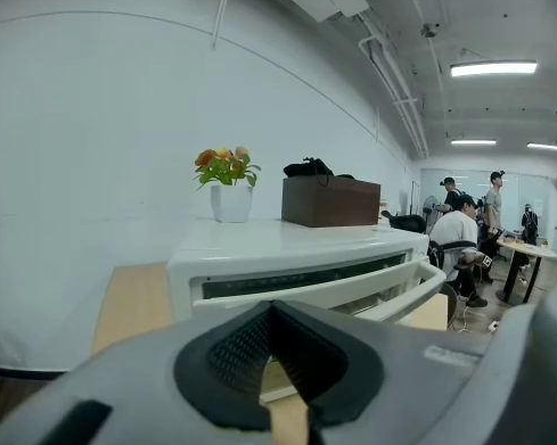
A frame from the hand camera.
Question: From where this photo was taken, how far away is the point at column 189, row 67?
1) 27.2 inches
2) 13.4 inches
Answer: 1

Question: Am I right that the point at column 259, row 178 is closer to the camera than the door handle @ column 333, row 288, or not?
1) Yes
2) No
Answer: 2

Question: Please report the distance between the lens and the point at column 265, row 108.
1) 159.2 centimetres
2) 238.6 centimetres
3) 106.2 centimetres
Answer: 3

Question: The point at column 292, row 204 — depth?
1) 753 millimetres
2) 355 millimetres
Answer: 2

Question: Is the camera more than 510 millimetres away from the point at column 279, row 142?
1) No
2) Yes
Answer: 2

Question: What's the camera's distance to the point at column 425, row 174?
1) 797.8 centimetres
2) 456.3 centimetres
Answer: 2

